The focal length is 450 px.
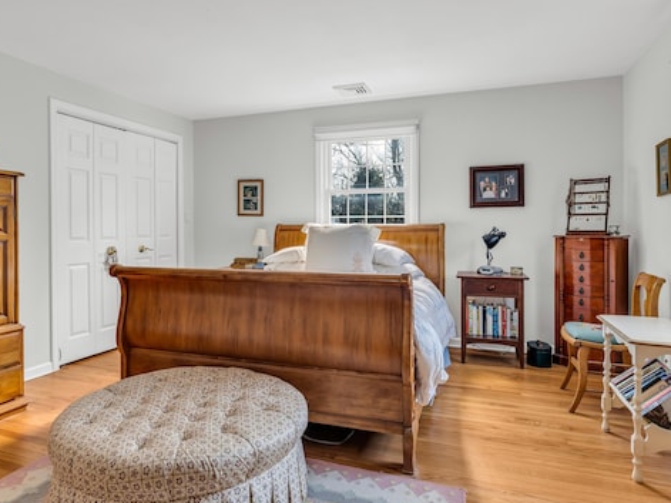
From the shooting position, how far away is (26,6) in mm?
2452

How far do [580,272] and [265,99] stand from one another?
316 cm

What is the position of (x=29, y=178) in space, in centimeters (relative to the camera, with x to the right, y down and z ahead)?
(-236, -56, 333)

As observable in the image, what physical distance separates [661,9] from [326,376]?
2889mm

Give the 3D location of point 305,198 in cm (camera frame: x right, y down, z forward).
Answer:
(-33, -57, 483)

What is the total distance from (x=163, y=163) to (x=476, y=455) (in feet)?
13.4

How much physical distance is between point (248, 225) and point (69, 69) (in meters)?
2.30

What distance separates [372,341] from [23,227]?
2.85m

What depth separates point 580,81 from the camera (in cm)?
401

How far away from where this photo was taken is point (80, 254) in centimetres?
384

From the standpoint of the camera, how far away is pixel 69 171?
12.1ft

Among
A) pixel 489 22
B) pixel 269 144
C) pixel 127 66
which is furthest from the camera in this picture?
pixel 269 144

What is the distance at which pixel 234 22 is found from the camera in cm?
272

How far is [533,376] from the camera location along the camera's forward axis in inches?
143

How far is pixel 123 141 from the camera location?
4.26m

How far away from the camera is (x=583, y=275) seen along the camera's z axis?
3637 mm

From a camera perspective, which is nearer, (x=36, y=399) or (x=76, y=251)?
(x=36, y=399)

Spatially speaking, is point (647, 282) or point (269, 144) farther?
point (269, 144)

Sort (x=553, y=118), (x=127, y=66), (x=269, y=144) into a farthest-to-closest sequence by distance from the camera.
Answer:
(x=269, y=144), (x=553, y=118), (x=127, y=66)

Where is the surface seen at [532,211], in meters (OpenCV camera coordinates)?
(1.75, -0.36, 4.17)

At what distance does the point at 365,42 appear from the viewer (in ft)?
10.1

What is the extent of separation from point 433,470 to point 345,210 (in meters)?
2.99
